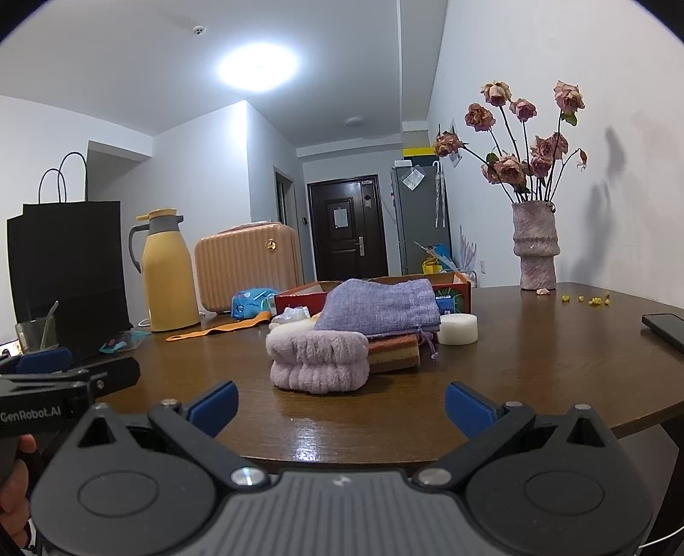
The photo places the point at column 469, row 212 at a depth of 2.25 m.
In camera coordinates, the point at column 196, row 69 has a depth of 2.00 m.
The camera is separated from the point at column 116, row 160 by 3.04 m.
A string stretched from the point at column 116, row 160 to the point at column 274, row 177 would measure 2.24 m.
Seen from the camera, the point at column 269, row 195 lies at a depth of 3.51 m.
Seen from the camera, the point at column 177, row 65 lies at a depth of 1.86 m.
